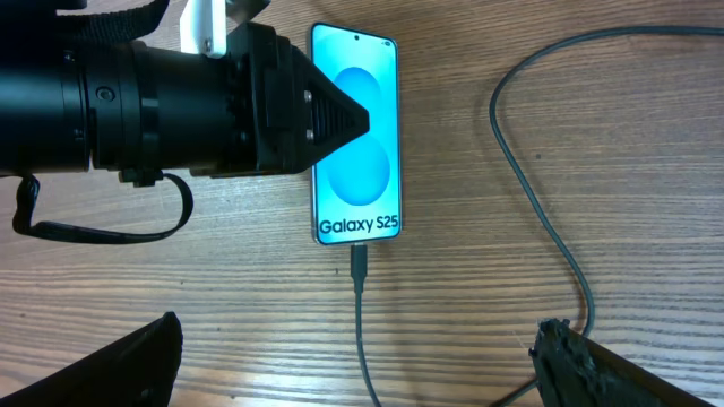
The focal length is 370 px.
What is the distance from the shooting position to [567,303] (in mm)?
254

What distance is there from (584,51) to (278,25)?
0.743ft

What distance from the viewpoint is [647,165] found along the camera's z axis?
0.239 meters

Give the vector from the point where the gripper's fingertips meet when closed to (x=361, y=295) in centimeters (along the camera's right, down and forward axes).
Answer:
(0.3, 3.8, 19.4)

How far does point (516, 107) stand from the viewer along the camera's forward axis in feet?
0.842

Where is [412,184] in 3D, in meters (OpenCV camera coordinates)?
(0.040, -0.013, 0.276)

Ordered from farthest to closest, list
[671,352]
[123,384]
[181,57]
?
[671,352] > [181,57] > [123,384]

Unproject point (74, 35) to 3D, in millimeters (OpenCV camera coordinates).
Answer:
(-111, -65, 141)

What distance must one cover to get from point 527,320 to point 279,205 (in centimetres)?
20.7

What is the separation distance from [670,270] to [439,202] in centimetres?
15.5

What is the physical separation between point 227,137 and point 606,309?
0.868 ft

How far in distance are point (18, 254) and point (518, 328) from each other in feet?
1.570

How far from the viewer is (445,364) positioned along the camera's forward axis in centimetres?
27.6

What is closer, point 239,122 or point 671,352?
point 239,122

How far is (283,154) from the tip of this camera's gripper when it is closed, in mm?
102

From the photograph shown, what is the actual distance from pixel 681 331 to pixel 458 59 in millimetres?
236

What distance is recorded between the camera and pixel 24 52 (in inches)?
5.07

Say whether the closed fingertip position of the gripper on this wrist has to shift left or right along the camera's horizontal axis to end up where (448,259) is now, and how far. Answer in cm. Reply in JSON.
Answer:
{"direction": "right", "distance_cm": 6.7}

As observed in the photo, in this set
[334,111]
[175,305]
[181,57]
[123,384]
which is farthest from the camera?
[175,305]

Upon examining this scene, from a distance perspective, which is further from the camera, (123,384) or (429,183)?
(429,183)

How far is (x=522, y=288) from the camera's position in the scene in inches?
10.27

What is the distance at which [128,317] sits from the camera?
0.344m

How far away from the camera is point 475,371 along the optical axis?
27.1 cm

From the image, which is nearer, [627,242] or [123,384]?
[123,384]

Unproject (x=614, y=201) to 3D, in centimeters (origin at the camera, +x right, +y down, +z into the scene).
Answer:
(17.2, 0.0, 24.5)

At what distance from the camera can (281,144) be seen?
17.0cm

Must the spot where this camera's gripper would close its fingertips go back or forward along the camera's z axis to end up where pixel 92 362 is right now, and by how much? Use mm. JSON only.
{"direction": "back", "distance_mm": 28}
